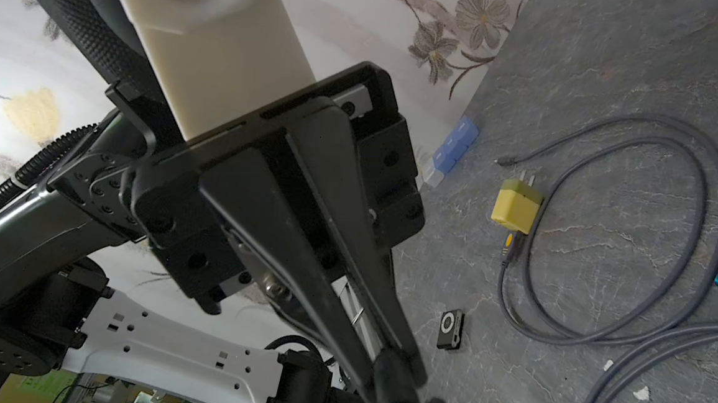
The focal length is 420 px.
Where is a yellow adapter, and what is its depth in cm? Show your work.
Location: (518, 200)
Endpoints: (506, 227), (529, 179)
Size in pixels = sqrt((529 - 506)^2 + (227 - 179)^2) = 53 px
Physical size: about 5.5 cm
Distance from the camera = focal length * physical size / size in pixels = 420 * 5.5 / 53 = 43.6 cm
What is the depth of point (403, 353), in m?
0.096
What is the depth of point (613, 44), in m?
0.470
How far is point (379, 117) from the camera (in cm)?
16.3
